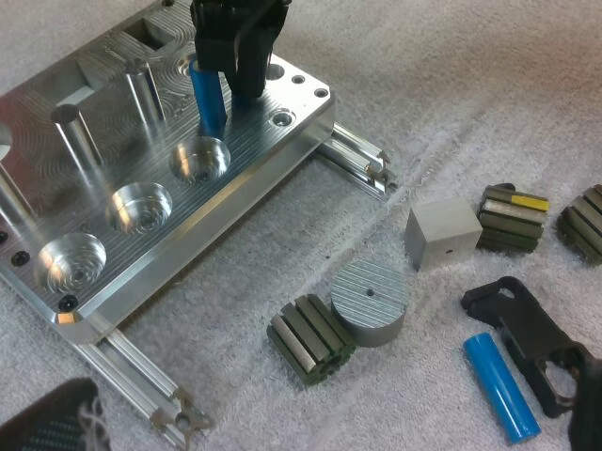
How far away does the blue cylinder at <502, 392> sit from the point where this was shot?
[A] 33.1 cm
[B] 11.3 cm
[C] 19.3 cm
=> A
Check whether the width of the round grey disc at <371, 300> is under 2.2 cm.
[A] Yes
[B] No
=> B
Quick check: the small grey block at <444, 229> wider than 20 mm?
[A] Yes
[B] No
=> A
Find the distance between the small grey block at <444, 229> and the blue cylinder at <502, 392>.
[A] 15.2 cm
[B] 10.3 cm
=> B
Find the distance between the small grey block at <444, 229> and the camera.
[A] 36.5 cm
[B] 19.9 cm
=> A
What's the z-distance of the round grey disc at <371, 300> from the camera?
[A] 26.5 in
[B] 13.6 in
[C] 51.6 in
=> B
